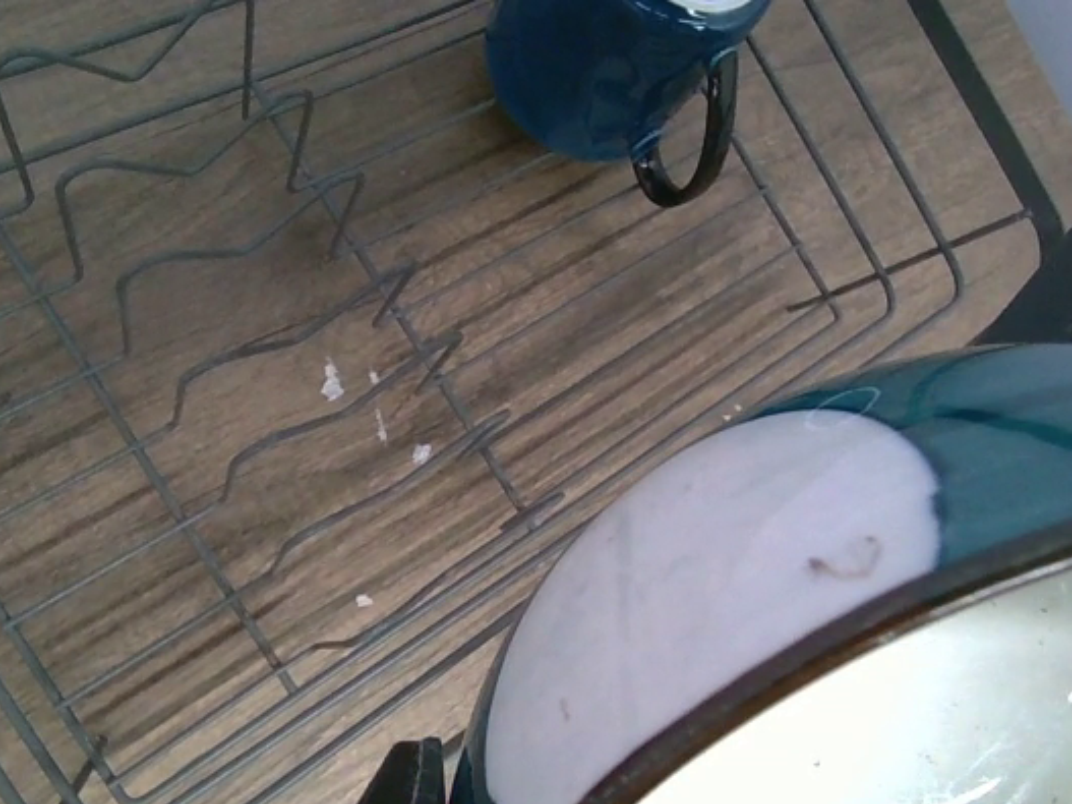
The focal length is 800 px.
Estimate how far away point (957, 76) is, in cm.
46.2
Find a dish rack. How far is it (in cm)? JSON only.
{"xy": [232, 371], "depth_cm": 30.5}
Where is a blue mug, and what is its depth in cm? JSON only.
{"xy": [590, 76], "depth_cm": 29.4}
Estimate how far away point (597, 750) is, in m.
0.061
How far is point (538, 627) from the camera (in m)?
0.078
